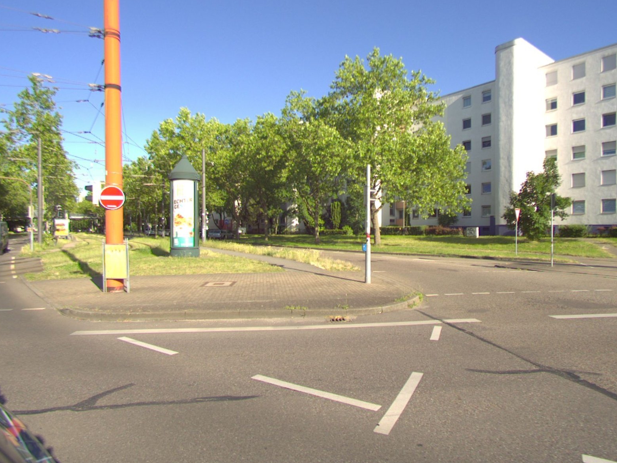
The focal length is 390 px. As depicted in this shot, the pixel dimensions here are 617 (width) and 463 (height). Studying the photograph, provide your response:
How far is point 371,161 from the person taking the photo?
28.1 m

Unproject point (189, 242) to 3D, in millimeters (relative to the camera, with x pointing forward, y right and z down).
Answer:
(20946, -6219, 560)

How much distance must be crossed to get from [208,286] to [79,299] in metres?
3.08

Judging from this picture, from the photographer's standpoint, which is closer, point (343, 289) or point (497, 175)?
point (343, 289)

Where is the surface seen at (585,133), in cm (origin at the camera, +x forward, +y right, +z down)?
(3911, 2830, -973)

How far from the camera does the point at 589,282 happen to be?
451 inches

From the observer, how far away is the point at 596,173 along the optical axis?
3833 cm

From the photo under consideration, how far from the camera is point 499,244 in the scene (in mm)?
33367

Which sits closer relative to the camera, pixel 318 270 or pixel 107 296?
pixel 107 296

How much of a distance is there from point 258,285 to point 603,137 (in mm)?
41950

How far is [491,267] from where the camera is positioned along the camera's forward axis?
16.9 meters

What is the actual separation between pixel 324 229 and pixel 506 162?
3172 centimetres

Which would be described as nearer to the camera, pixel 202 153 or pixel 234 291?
pixel 234 291

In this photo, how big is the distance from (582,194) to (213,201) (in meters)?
55.8

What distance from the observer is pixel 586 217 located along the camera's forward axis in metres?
39.0

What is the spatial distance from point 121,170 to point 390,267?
72.1 m

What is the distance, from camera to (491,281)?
11751 millimetres

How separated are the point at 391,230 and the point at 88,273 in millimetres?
42929

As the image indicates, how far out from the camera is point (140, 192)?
208 feet

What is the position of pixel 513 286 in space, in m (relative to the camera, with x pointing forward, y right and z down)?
(10.81, 5.76, 1.49)

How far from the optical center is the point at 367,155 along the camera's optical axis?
1138 inches

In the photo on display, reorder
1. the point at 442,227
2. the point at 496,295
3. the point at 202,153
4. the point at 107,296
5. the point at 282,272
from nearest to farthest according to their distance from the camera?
the point at 496,295
the point at 107,296
the point at 282,272
the point at 202,153
the point at 442,227

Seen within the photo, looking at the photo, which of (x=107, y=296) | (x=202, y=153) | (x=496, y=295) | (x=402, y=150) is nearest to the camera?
(x=496, y=295)
